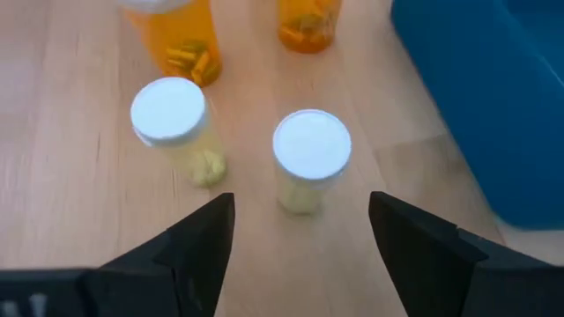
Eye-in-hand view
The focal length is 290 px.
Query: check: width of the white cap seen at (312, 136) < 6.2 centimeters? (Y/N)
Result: Y.
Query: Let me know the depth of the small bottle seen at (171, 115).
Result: Approx. 9.7 centimeters.
